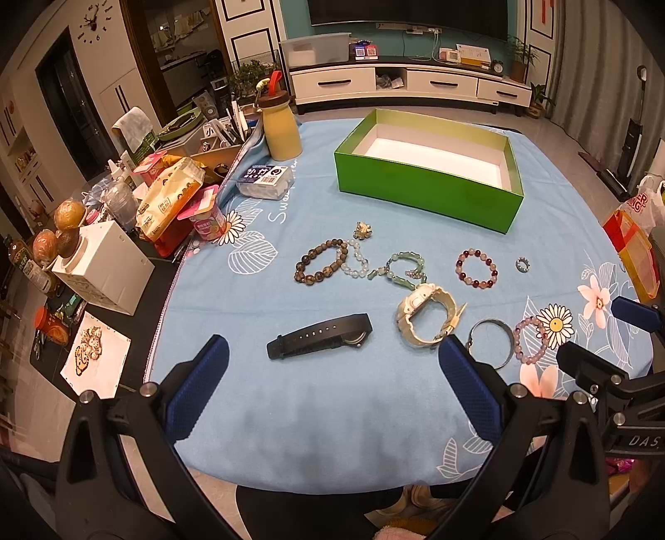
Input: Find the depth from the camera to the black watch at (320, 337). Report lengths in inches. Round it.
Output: about 9 inches
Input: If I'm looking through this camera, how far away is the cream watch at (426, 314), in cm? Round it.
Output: about 26 centimeters
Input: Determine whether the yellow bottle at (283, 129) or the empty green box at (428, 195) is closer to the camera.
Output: the empty green box
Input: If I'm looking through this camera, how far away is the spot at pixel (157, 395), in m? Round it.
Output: about 0.06 meters
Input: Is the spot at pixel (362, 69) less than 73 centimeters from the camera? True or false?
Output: false
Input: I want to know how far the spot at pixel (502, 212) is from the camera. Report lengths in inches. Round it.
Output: about 11 inches
